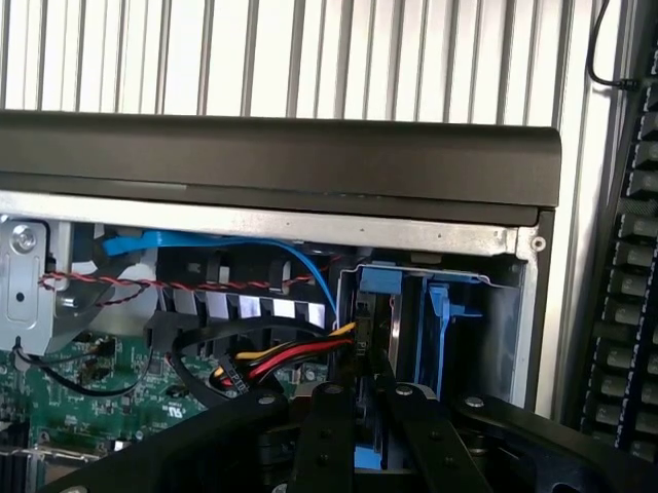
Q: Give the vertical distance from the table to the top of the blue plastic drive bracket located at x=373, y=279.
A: Approximately 6.4 in.
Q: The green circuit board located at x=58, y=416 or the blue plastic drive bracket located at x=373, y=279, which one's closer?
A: The blue plastic drive bracket.
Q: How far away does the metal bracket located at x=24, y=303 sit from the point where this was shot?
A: Approximately 10.2 in.
